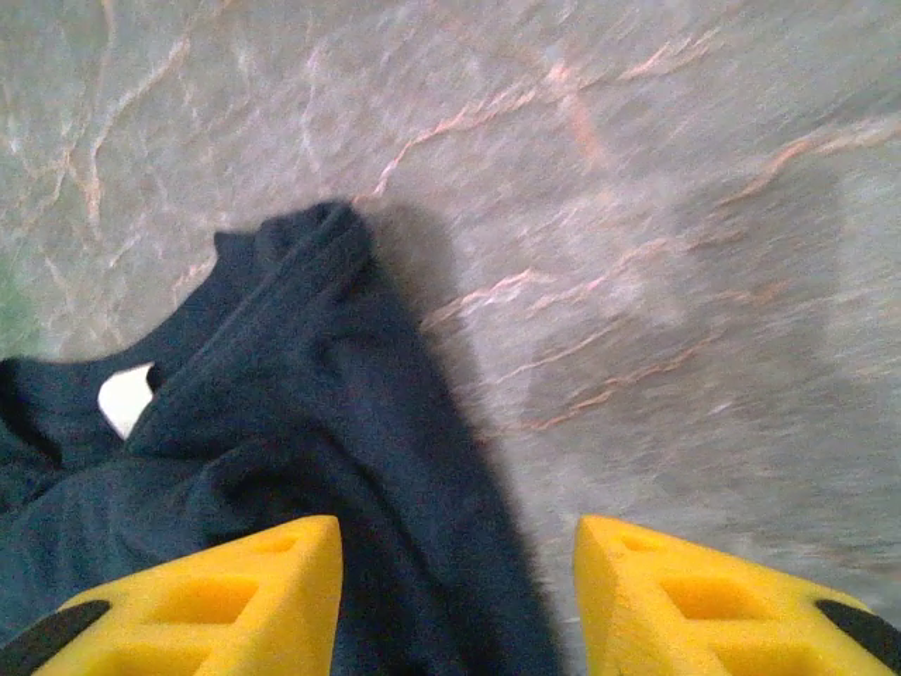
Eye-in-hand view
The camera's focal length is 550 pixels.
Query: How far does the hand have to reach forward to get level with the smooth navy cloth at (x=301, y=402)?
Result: Projected onto the approach axis, the distance from the fingertips to the smooth navy cloth at (x=301, y=402) comes to 4.9 cm.
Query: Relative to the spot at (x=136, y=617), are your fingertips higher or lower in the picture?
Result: The fingertips are higher in the picture.
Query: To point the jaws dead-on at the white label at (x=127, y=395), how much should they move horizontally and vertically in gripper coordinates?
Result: The in-plane displacement from the gripper axis to the white label at (x=127, y=395) amounts to 10.9 cm to the left and 2.5 cm down.
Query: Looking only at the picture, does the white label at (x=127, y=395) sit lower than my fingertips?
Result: No.
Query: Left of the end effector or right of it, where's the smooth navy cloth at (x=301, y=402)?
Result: From the hand's current position, the smooth navy cloth at (x=301, y=402) is to the left.
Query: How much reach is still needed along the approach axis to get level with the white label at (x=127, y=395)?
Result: Along the tool axis, the white label at (x=127, y=395) sits beyond the tool tip by 8.5 cm.
